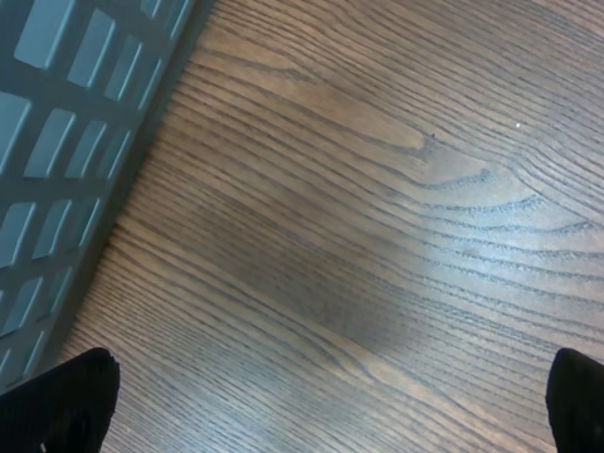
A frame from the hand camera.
[request] At what distance from the camera does the surface at <162, 48> appear (millimeters)?
[reply] 192 mm
[request] Depth difference? the surface at <291, 196> vs. the surface at <0, 132>. Give it in millimeters.
[reply] 111 mm
[request] Could you estimate how far the surface at <334, 237> is from the camera (millimeters)?
[reply] 234 mm
[request] checking depth order, the surface at <165, 427> or the surface at <83, 108> nearer the camera?
[reply] The surface at <83, 108>
[request] Check whether the distance from the camera to the surface at <249, 285> exceeds 500 mm. (yes/no)
[reply] No
[request] In three-dimensional space, how far apart are the surface at <0, 132> and the surface at <334, 237> (millimeters)?
[reply] 157 mm
